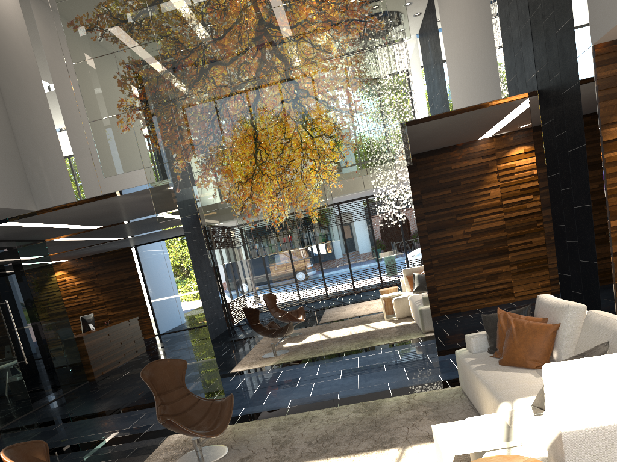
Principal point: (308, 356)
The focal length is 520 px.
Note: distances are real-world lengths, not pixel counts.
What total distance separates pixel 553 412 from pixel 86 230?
921 cm

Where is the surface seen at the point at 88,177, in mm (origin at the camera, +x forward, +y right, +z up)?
(6425, -2723, 2210)

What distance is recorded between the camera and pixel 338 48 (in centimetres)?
502

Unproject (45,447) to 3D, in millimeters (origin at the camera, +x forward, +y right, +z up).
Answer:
(3056, -1547, -540)

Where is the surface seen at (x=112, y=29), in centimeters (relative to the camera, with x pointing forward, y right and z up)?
(517, -194, 325)

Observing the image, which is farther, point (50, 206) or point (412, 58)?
point (50, 206)

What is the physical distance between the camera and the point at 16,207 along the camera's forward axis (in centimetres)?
619

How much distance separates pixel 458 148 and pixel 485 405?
622 cm

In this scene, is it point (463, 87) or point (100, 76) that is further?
point (463, 87)

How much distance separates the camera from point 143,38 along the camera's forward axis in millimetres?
5159

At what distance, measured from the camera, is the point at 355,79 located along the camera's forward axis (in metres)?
5.06

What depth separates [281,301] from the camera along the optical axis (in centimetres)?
654

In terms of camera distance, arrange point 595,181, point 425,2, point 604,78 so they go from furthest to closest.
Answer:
point 425,2
point 595,181
point 604,78

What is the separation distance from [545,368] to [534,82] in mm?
4725

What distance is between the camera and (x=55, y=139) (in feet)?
20.9

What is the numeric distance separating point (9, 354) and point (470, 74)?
25.0 feet

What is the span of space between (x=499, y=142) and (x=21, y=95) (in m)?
7.02

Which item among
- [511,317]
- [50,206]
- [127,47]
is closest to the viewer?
[511,317]

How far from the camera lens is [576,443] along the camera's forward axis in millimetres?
2190

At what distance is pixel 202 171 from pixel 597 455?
15.0 feet

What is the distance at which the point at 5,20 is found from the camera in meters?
6.11

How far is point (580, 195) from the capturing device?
5.18 metres

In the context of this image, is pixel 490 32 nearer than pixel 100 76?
No
